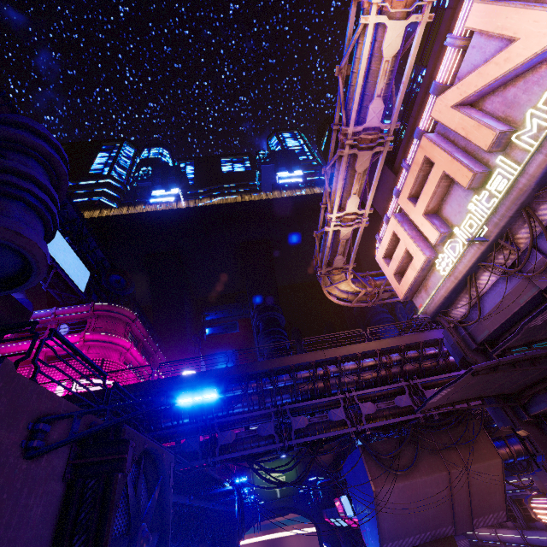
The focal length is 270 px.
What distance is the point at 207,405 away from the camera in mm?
19688

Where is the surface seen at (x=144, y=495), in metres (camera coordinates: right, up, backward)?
(-3.64, -6.24, -7.69)

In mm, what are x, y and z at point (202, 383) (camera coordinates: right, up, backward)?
(-4894, -7623, -18984)

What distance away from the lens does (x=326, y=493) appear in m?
36.2

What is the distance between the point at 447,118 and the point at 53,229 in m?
14.9

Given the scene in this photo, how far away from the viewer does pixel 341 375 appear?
20188 millimetres

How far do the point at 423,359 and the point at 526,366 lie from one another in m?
13.9

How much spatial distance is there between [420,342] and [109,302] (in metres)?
39.5

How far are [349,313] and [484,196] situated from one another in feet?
208

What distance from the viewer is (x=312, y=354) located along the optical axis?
2003 centimetres

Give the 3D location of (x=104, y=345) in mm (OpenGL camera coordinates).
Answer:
(-21621, -9250, -35031)

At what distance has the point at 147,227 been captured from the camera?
71.3m

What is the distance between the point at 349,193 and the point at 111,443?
52.4ft

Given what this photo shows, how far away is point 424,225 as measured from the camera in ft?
40.1

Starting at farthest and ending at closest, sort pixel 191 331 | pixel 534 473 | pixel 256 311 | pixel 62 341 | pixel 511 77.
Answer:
pixel 191 331, pixel 256 311, pixel 534 473, pixel 511 77, pixel 62 341

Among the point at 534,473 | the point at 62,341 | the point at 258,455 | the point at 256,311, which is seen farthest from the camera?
the point at 256,311

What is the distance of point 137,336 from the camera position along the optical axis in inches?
1688

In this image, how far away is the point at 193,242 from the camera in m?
72.3

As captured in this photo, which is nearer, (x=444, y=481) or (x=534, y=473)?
(x=534, y=473)

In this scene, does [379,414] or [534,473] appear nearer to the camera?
[534,473]

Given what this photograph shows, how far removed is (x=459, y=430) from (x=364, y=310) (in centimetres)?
4448

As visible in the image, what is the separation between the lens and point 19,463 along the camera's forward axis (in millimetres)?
4508

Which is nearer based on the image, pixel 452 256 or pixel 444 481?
pixel 452 256
